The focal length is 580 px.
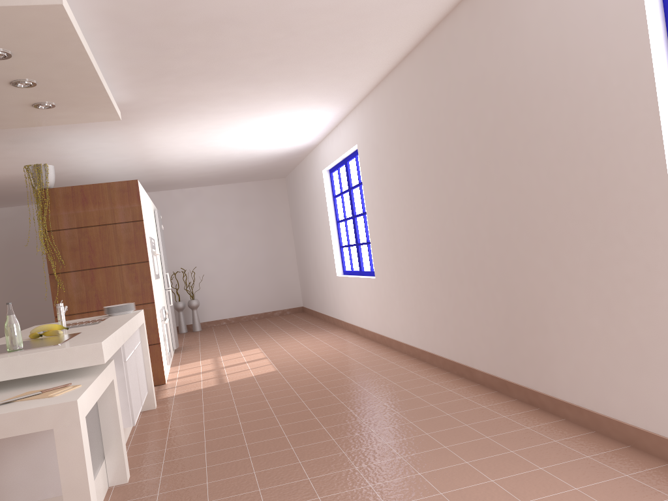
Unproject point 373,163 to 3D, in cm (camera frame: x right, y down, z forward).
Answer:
(39, -86, 568)

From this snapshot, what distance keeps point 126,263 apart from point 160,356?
950 mm

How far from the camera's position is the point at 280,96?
5180 mm

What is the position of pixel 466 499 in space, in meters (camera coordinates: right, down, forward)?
(0.53, 1.01, 2.34)

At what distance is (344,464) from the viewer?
2893mm

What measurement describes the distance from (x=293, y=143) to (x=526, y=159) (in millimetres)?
4668

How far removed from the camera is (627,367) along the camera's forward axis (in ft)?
8.56

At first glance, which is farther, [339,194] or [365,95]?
[339,194]

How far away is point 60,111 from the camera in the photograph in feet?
14.1

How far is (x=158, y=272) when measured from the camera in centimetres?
659

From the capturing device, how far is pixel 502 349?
145 inches

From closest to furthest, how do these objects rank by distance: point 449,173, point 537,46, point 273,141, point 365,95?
1. point 537,46
2. point 449,173
3. point 365,95
4. point 273,141

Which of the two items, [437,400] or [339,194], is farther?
[339,194]

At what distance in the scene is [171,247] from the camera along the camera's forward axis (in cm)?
1019

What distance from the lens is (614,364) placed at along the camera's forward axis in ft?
8.84

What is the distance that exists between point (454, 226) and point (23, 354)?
2.80 metres

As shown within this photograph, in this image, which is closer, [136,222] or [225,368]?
[136,222]

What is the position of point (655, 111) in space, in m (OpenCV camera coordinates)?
(1.26, -0.54, 2.27)

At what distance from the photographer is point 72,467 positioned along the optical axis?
2166mm

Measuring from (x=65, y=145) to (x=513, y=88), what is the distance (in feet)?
15.1

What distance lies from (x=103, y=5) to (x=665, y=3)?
8.61 feet

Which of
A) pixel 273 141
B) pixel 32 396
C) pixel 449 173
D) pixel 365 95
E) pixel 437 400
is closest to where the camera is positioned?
pixel 32 396

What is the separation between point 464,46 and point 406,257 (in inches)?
79.5
